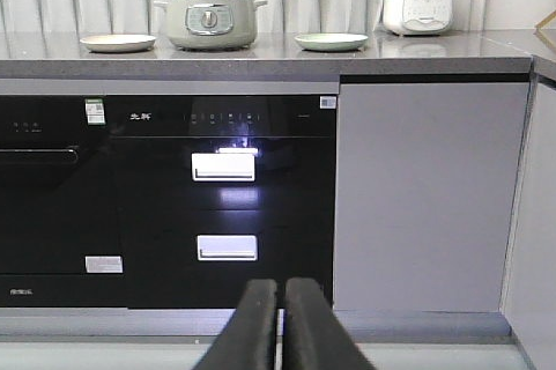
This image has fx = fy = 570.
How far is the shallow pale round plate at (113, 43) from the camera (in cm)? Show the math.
Physical size ≈ 17.4 cm
Opposite edges: (85, 45), (154, 42)
Size in the image = √((154 - 85)² + (45 - 42)²) = 69 px
Distance = focal length · physical size / size in the image = 570 · 17.4 / 69 = 143.7 cm
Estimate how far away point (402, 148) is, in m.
1.460
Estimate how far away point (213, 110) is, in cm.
143.3
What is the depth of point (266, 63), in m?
1.388
